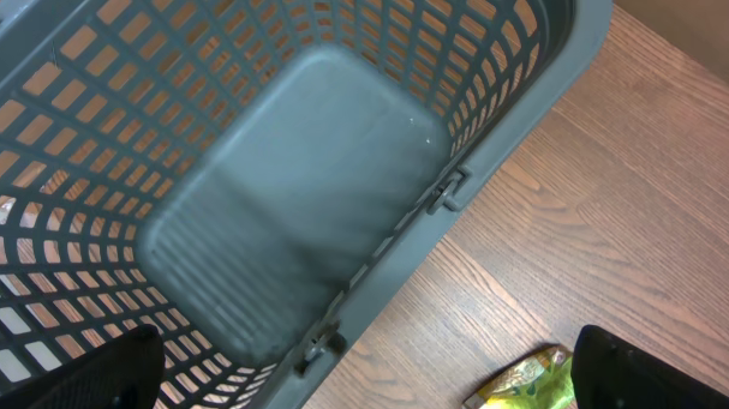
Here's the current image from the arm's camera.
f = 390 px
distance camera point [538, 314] about 444 millimetres
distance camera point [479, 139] about 205 millimetres
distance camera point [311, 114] about 482 millimetres
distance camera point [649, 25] about 504 millimetres
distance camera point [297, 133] about 479 millimetres
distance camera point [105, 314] about 340 millimetres
